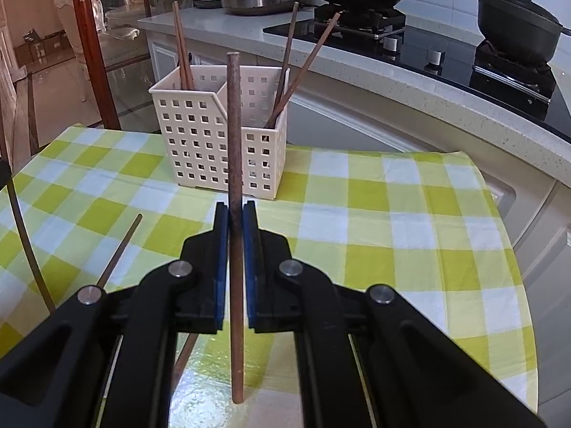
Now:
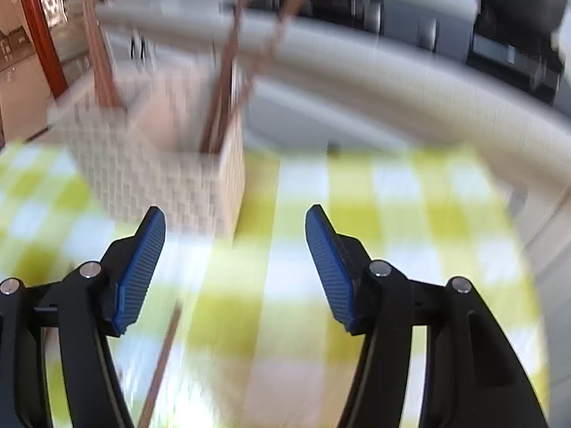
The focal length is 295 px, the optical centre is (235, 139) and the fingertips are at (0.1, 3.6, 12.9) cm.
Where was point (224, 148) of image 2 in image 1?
[276, 128]
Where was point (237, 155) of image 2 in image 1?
[282, 136]
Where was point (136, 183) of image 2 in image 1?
[210, 147]
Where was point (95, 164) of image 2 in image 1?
[175, 135]
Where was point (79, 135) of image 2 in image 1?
[166, 110]
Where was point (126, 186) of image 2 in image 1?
[200, 154]
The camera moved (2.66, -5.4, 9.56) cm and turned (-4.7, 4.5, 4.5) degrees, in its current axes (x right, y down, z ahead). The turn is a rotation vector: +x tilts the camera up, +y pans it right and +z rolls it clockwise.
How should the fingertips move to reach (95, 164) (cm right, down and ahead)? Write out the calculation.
In image 1: (175, 135)
Lens distortion: too large to triangulate
Depth by eye ≈ 23.1 cm
Right of the camera ≈ -12.0 cm
Down from the camera ≈ 2.1 cm
Offset = (right, down, depth) - fingertips = (-12.0, 2.1, 23.1) - (0.1, 3.6, 12.9) = (-12.1, -1.5, 10.2) cm
Between the fingers? no
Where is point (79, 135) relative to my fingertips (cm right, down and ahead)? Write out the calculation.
In image 1: (166, 110)
Lens distortion: too large to triangulate
Depth by eye ≈ 21.0 cm
Right of the camera ≈ -12.4 cm
Down from the camera ≈ -0.3 cm
Offset = (right, down, depth) - fingertips = (-12.4, -0.3, 21.0) - (0.1, 3.6, 12.9) = (-12.5, -3.9, 8.1) cm
Between the fingers? no
